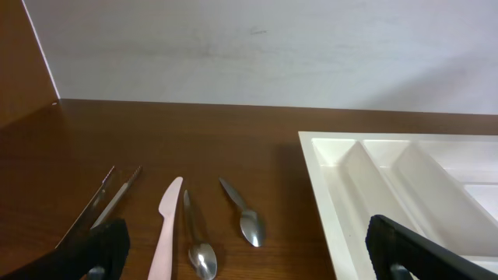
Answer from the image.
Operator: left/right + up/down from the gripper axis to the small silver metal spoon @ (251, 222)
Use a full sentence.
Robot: The alignment correction needed for the small silver metal spoon @ (251, 222) in the gripper's frame is 0.1 inches right and 5.4 inches down.
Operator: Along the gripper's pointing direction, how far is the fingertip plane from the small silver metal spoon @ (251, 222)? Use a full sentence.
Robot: Only counting the approach direction, the small silver metal spoon @ (251, 222) is forward of the fingertip plane by 5.7 inches.
